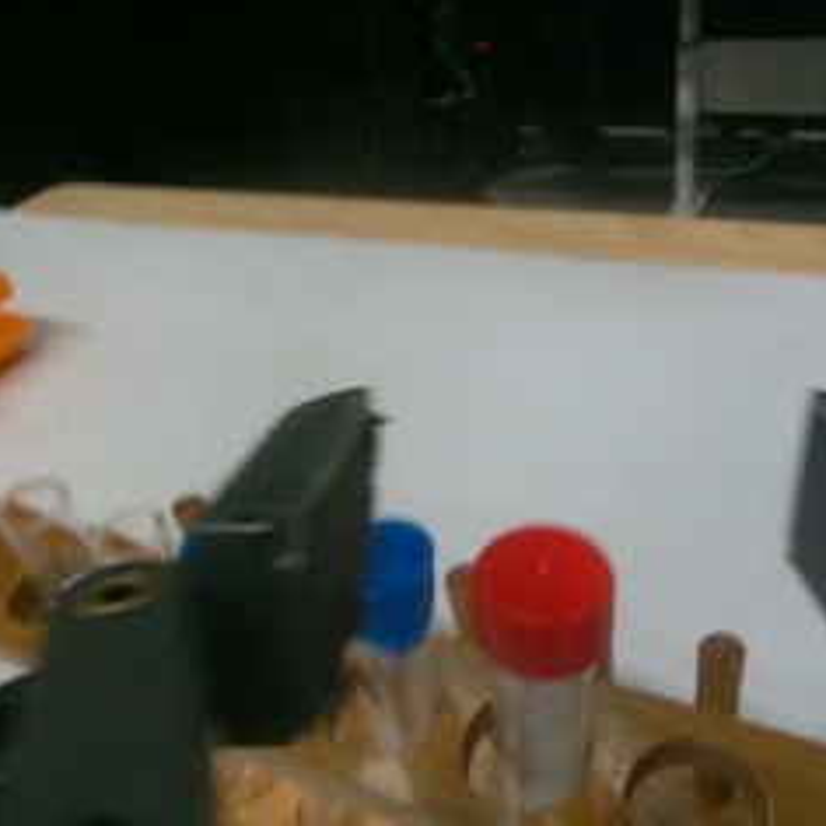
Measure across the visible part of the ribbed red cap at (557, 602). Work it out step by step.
Real size ≈ 1.9 cm
Endpoints: (474, 602), (610, 602)
Size in the image = 610 − 474 = 136 px
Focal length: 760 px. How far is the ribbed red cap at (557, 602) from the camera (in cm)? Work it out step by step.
Distance from the camera = focal length × real size ÷ size in the image = 760 × 1.9 ÷ 136 = 10.6 cm
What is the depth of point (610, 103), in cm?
218.2
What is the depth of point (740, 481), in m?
0.295
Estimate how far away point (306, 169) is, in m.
1.696
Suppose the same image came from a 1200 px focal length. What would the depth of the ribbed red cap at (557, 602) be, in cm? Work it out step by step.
Distance from the camera = focal length × real size ÷ size in the image = 1200 × 1.9 ÷ 136 = 16.8 cm
